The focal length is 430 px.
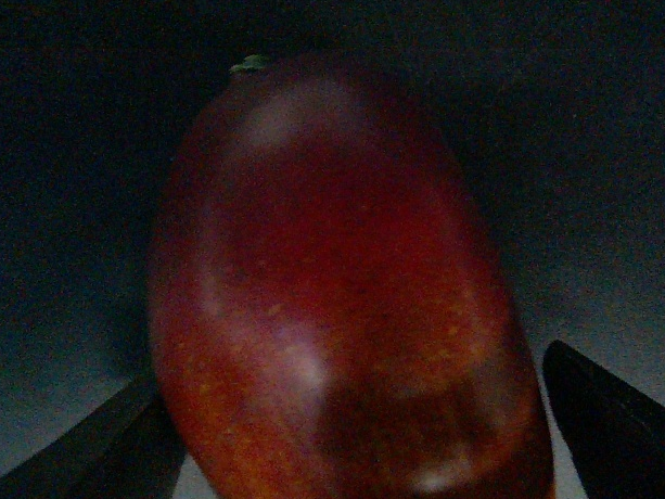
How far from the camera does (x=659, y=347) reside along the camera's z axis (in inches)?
4.49

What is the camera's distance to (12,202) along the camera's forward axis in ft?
0.326

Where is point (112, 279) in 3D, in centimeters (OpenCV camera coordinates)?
(-5.2, 0.7, 10.2)

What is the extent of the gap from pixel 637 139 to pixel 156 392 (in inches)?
5.00

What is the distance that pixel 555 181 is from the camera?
10.8 cm

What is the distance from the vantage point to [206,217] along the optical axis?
0.066 m

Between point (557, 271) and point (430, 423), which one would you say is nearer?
point (430, 423)

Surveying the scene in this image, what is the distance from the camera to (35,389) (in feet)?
0.336

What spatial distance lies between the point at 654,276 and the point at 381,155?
3.69 inches

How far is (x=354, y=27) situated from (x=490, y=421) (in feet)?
0.293

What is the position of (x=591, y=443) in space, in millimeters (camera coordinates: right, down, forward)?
(50, 37, 81)

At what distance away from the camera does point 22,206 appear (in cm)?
10.0

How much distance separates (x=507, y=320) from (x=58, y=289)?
9.8 cm

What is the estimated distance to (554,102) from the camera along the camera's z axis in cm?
10.7

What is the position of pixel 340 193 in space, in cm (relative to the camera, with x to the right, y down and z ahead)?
(0.1, -0.8, 6.3)

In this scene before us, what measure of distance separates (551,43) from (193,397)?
0.113 metres

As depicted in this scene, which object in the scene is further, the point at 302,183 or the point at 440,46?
the point at 440,46

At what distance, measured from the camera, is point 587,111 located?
4.26 inches

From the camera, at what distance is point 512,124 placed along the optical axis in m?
0.107

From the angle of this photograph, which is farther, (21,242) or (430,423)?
(21,242)

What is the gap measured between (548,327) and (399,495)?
0.229 feet
